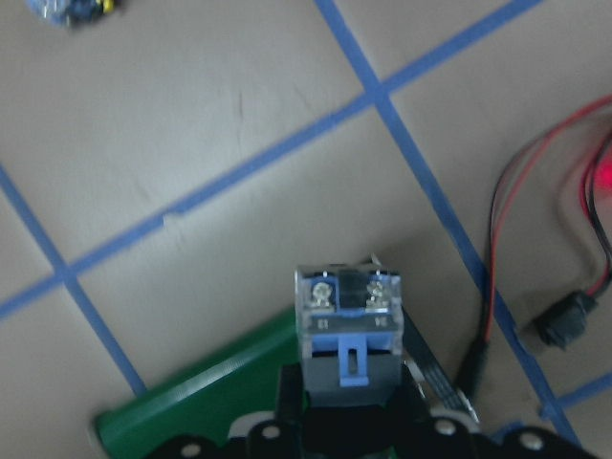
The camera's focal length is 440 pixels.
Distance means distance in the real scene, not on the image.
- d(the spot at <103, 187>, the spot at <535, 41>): 11.1 inches
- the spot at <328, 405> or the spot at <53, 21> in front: The spot at <328, 405>
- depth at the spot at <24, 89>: 11.2 inches
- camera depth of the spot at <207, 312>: 11.7 inches
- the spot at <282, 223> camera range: 11.3 inches
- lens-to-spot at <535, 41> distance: 10.3 inches
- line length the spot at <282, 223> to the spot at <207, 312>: 3.1 inches
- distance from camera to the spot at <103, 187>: 11.4 inches
